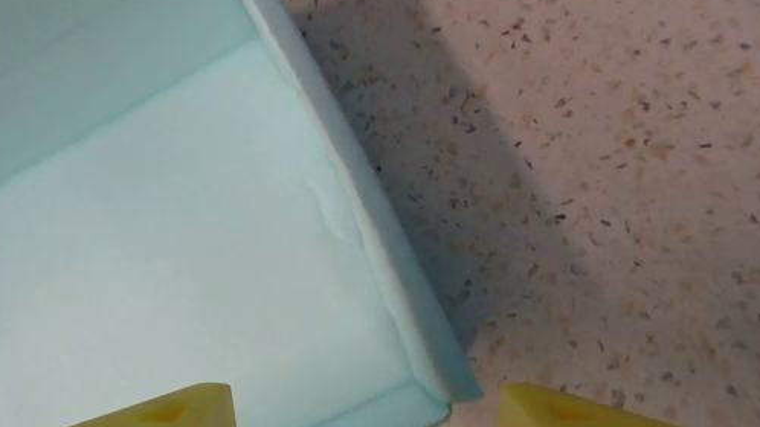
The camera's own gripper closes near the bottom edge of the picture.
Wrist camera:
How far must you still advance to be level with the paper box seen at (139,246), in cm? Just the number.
6.9
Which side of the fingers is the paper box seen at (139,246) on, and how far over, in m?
0.060 left
